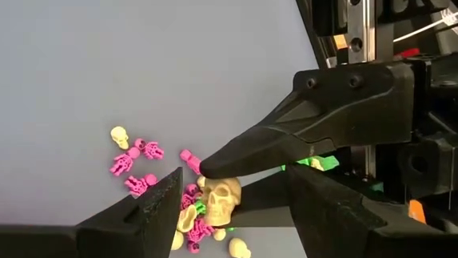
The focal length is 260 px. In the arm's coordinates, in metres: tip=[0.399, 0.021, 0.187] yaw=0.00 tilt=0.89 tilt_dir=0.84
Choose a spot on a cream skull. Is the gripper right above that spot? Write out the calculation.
Cream skull: at (220, 201)
Going straight down, the gripper lands at: (228, 173)
Gap right in the picture ≈ -0.007 m
Gap up in the picture ≈ -0.012 m
Picture right, in the arm's axes = (cos(yaw), sin(yaw)) = (cos(0.00), sin(0.00)) = (1.000, 0.000)
Picture up, in the arm's axes = (-sin(yaw), cos(yaw)) = (0.000, 1.000)
Move = gap right × picture right + gap up × picture up = -0.007 × (1.000, 0.000) + (-0.012) × (0.000, 1.000) = (-0.007, -0.012) m
New position = tip + move = (0.399, 0.021) + (-0.007, -0.012) = (0.392, 0.009) m
Length of the move = √((-0.007)² + (-0.012)²) = 0.014 m
Lined up (within 0.02 m)? 0.014 < 0.02, so yes
